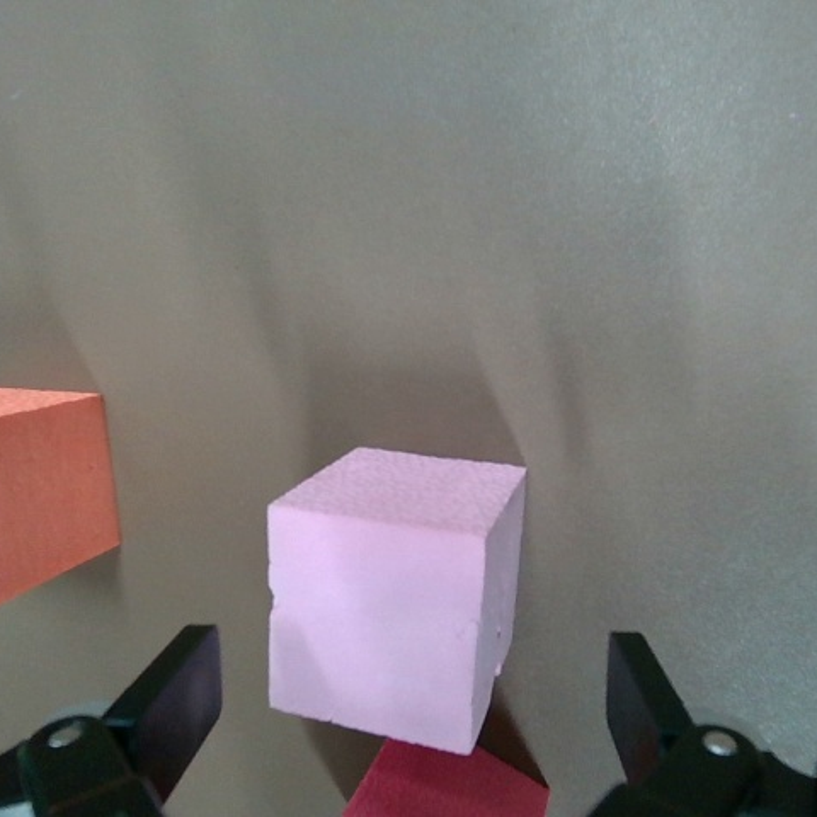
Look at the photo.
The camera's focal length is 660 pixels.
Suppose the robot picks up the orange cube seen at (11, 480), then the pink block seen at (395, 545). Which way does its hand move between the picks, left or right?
Right.

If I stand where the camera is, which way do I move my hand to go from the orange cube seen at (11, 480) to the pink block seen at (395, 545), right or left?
Right.

